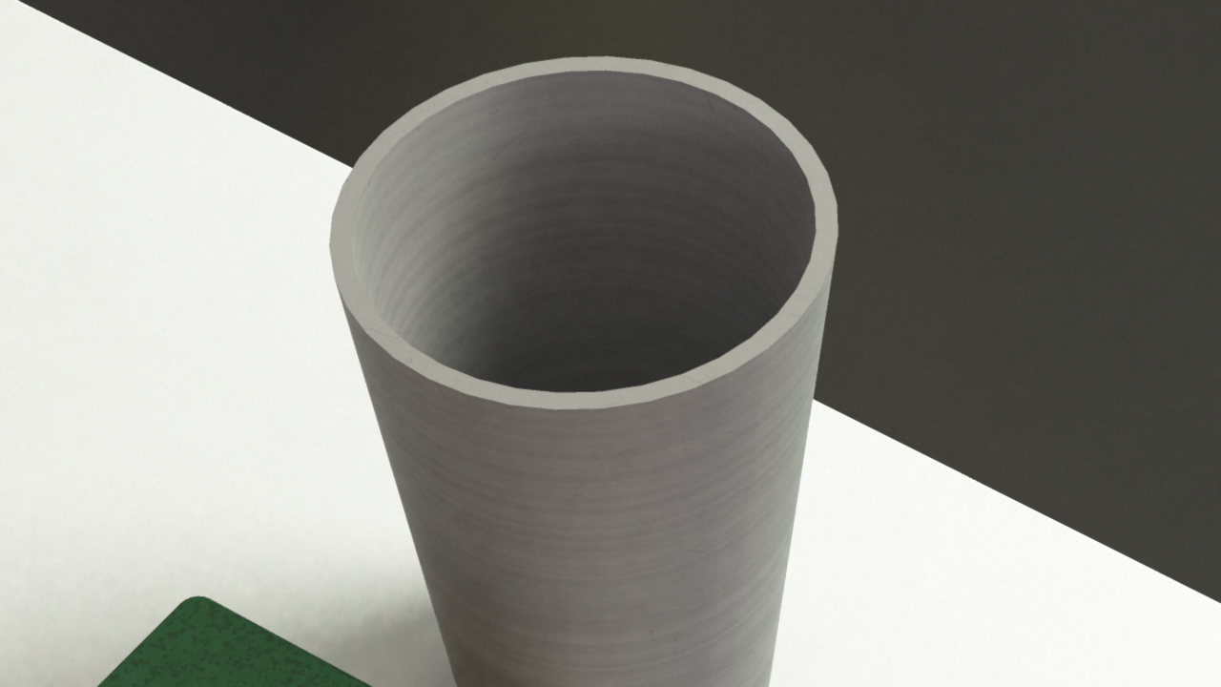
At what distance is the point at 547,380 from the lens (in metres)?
0.541

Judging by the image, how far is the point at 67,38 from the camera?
665 millimetres

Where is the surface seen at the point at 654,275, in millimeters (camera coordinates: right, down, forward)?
(7, -10, 528)

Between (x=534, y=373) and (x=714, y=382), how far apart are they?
80 mm

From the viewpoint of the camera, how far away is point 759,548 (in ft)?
1.653

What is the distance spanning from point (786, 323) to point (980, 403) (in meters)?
0.964

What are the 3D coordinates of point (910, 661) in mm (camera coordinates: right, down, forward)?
(46, 49, 552)

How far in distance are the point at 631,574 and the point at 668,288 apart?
0.055 m

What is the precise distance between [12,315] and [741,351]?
0.190 metres

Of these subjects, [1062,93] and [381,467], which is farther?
[1062,93]

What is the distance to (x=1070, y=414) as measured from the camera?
1.419m

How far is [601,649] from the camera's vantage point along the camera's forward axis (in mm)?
505

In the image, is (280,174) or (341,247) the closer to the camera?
(341,247)

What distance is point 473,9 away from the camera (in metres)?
1.610

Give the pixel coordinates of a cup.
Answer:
[593, 290]

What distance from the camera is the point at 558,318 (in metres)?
0.534

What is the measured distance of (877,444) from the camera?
58.4 cm

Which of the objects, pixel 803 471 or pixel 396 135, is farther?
pixel 803 471
